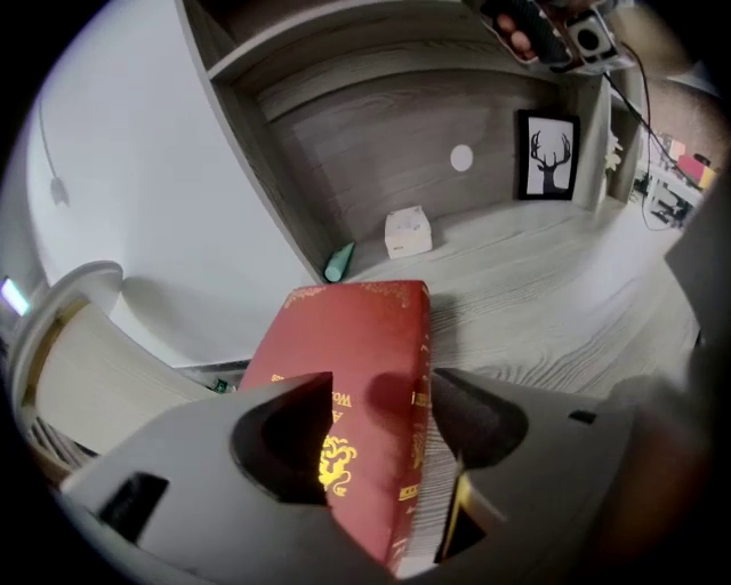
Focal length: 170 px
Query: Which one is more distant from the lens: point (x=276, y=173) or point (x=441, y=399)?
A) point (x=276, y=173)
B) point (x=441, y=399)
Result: A
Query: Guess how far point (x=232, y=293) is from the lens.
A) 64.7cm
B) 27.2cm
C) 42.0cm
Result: C
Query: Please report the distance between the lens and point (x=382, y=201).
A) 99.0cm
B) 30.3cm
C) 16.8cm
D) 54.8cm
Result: B
